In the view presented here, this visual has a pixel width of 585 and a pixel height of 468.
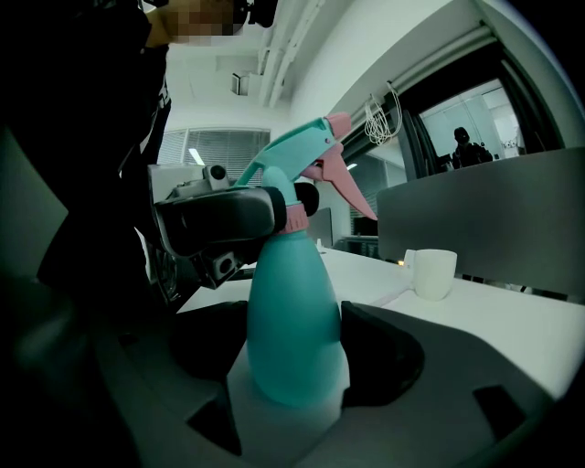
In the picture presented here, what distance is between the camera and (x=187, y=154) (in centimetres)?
142.4

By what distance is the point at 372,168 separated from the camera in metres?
1.087

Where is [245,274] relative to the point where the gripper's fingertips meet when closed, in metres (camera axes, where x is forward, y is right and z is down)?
(0.281, -0.133, 0.066)

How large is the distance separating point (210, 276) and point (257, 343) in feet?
0.286

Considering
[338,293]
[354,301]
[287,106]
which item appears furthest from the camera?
[287,106]

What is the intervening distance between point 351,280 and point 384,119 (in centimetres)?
97.0

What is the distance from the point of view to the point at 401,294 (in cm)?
20.9

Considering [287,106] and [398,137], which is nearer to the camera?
[398,137]

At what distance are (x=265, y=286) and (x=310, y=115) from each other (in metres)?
1.570

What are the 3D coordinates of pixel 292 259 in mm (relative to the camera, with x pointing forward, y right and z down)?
(76, 0, 14)

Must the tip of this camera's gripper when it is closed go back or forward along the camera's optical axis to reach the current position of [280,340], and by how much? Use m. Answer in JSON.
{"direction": "back", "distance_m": 0.042}

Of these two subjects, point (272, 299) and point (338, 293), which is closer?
point (272, 299)

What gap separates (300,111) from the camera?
4.275 ft

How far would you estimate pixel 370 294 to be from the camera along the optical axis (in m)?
0.232

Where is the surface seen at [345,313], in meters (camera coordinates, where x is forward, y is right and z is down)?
(0.074, 0.031, 0.047)

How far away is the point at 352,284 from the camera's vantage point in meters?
0.294

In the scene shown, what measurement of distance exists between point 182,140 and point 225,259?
2287mm

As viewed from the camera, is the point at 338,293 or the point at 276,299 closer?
the point at 276,299

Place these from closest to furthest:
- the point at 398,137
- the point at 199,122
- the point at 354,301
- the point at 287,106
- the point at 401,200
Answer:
1. the point at 354,301
2. the point at 401,200
3. the point at 398,137
4. the point at 199,122
5. the point at 287,106

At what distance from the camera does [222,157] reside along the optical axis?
1.556 metres

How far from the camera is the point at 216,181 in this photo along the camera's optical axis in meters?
0.132

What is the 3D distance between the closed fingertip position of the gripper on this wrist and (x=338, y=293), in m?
0.192

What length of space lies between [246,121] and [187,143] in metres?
0.855

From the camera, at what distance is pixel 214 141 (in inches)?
58.86

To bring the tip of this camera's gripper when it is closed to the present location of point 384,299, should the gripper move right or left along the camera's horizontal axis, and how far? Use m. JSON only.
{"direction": "right", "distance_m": 0.166}

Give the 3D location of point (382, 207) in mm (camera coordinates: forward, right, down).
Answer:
(413, 301, -89)

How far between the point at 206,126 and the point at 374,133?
2035mm
